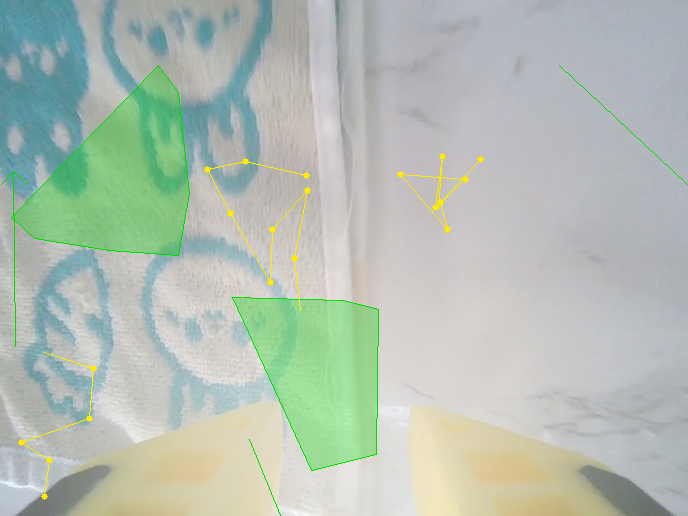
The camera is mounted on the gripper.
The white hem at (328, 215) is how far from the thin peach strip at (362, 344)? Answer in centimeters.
About 3.6cm apart.
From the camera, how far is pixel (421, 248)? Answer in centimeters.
10.7cm, roughly.
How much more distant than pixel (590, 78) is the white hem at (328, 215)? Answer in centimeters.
2.2cm behind.
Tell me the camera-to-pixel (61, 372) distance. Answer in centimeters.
Looks like 15.6cm.
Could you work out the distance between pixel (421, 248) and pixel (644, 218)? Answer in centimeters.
It's about 4.9cm.
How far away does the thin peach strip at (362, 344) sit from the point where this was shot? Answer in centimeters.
Roughly 11.5cm.
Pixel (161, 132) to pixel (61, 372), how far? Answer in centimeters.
It's about 9.9cm.
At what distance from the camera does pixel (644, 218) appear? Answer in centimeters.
I'd estimate 9.1cm.
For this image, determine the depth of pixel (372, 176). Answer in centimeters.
Somewhere near 10.8cm.
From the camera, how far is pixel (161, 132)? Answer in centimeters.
Looks like 12.4cm.
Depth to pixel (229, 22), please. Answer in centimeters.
Pixel (229, 22) sits about 11.3cm away.
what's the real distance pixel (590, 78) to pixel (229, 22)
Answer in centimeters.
roughly 9.0cm
